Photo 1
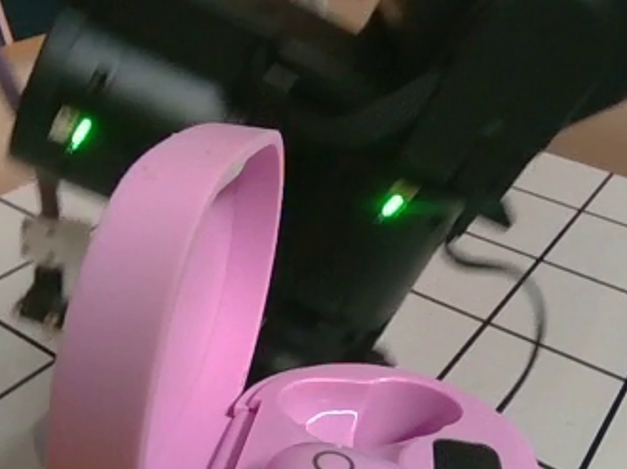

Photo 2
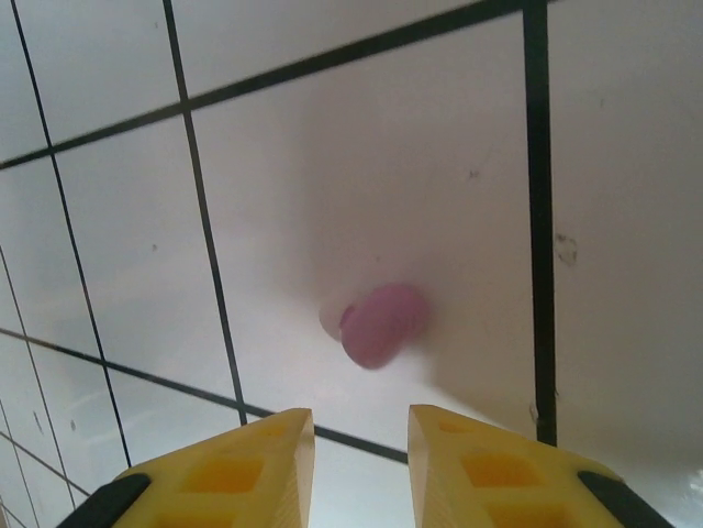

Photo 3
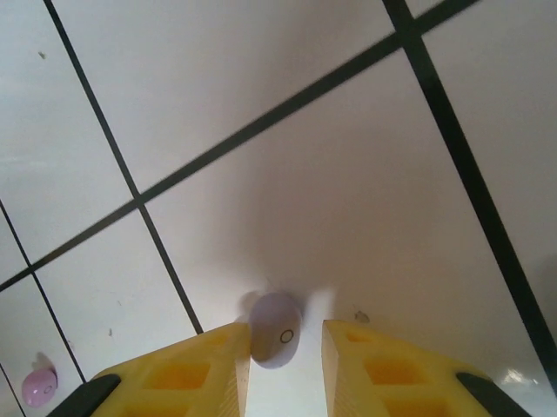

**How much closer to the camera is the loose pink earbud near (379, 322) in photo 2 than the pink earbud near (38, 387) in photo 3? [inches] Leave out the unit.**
3

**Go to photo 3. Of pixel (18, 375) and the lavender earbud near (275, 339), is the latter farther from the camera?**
no

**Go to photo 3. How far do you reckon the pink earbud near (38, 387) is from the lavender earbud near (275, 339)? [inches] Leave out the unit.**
7

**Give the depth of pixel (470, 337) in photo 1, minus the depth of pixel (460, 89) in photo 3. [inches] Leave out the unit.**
17

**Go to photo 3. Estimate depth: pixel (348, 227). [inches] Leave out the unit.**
3

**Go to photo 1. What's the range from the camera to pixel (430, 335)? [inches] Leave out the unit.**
20

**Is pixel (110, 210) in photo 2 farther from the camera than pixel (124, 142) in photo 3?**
yes

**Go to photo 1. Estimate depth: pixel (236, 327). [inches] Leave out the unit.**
4

